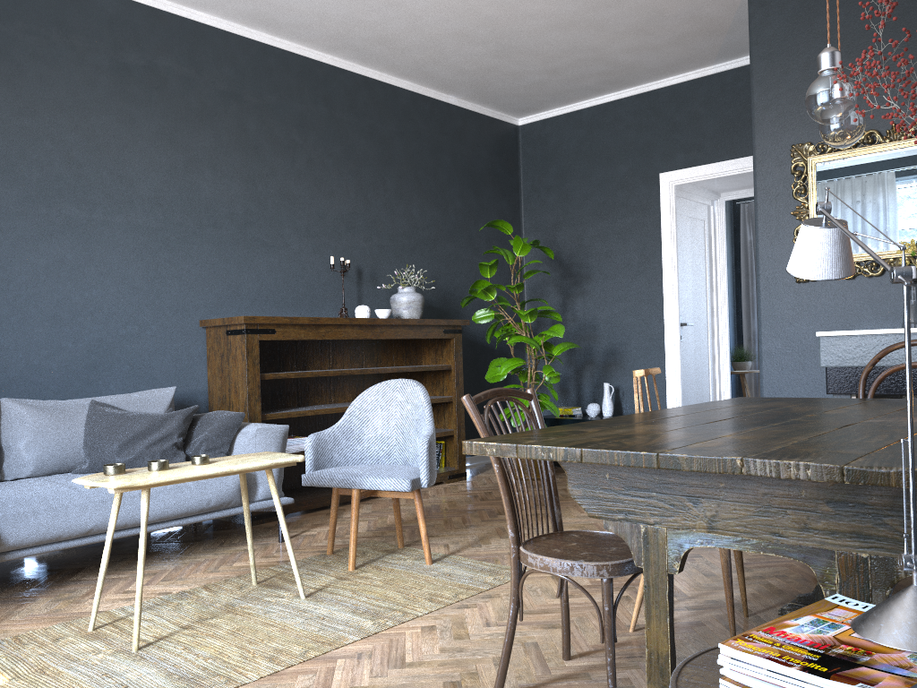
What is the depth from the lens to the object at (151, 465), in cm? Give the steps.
Opposite edges: (103, 470), (209, 459)
Physical size across the line of sight: about 37.8 cm
Apparent size = sqrt((209 - 103)^2 + (470 - 459)^2) = 107 px
Focal length: about 790 px
Depth = focal length * physical size / apparent size = 790 * 37.8 / 107 = 279.1 cm
